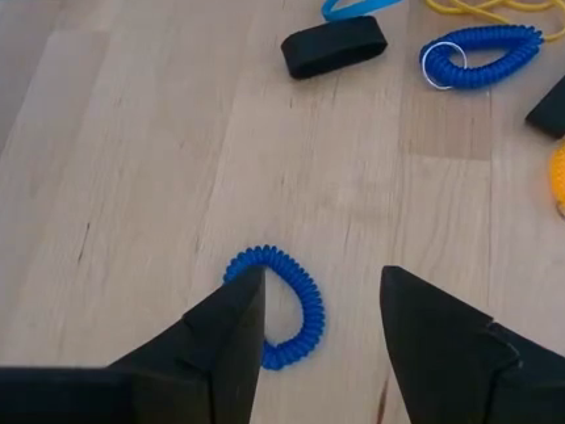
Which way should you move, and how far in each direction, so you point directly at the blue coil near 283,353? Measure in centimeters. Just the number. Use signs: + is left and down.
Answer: [1.0, 7.0]
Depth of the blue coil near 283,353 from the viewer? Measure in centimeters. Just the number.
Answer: 19.2
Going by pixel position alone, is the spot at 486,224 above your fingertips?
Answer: yes
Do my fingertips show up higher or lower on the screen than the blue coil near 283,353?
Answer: higher
